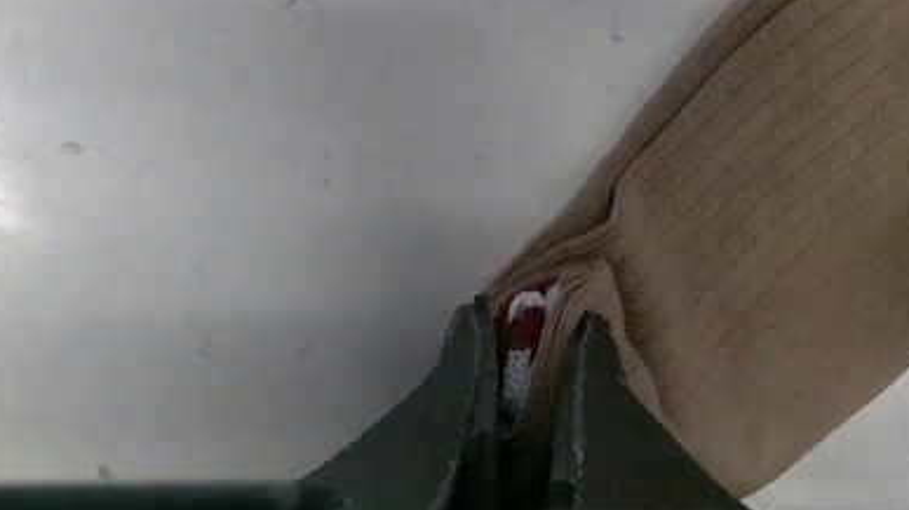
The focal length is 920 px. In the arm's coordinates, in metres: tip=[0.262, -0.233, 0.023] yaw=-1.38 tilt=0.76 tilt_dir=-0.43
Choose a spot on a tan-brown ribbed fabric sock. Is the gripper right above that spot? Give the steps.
Tan-brown ribbed fabric sock: pixel (860, 151)
Where the gripper would land: (509, 301)
Offset right in the image ~ 0.068 m
Offset up in the image ~ 0.022 m
Image right, in the arm's axes = (cos(yaw), sin(yaw)) = (cos(-1.38), sin(-1.38)) = (0.190, -0.982)
Image up, in the arm's axes = (-sin(yaw), cos(yaw)) = (0.982, 0.190)
Move = offset right * image right + offset up * image up = 0.068 * (0.190, -0.982) + 0.022 * (0.982, 0.190) = (0.035, -0.063) m
Target = tip + move = (0.262, -0.233) + (0.035, -0.063) = (0.297, -0.296) m
Length of the move = sqrt(0.035**2 + (-0.063)**2) = 0.072 m
Lined up (within 0.02 m)? 0.072 >= 0.02, so no
